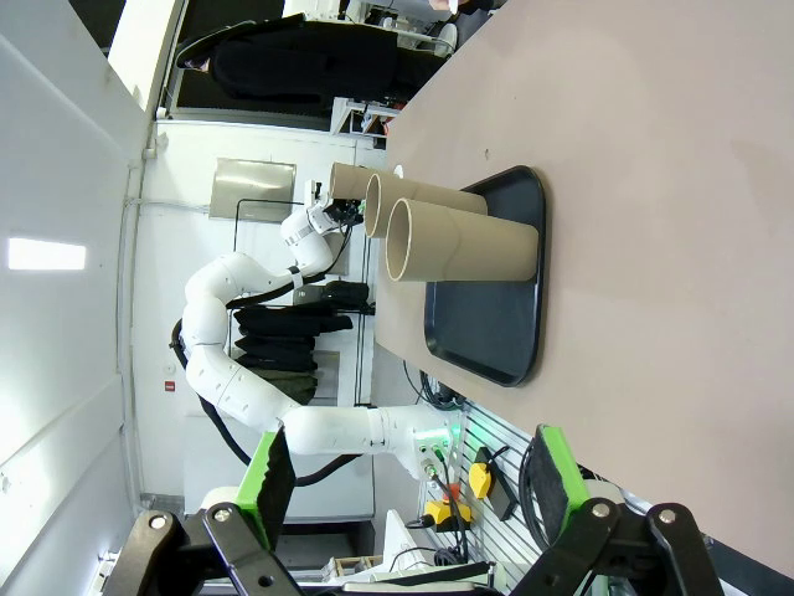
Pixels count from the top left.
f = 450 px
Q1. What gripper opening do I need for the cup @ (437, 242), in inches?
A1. 2.8 in

